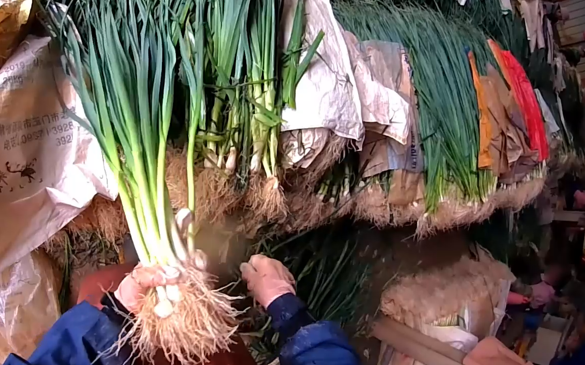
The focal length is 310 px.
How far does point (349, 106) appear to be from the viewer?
0.68m

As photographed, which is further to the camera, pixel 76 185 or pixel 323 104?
pixel 323 104

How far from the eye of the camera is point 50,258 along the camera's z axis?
2.881 feet

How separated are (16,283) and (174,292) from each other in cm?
99.1

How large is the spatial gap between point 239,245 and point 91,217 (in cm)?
65.6

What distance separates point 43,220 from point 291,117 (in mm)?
525

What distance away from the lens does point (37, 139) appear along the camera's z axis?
0.44m

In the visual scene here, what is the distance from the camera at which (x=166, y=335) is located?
0.29m

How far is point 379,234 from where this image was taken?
1618mm

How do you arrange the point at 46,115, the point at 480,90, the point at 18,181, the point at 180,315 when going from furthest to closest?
the point at 480,90 → the point at 46,115 → the point at 18,181 → the point at 180,315

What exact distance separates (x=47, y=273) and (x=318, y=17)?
4.027ft

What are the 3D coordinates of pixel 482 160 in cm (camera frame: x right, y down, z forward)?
(68.1, -6.9, 95.0)

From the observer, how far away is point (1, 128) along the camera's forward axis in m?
0.34

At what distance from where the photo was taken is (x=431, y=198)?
1.01 metres

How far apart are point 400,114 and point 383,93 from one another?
0.242ft

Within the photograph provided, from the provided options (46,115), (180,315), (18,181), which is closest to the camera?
(180,315)

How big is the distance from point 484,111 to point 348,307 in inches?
44.24

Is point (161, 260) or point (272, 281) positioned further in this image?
point (272, 281)

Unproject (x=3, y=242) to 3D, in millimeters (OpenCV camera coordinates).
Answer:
(-496, 117, 360)

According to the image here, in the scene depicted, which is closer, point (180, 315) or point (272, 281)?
point (180, 315)

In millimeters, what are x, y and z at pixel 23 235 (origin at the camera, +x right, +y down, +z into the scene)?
(-474, 105, 394)

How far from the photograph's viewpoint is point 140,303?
0.31 meters

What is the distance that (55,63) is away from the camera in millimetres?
462
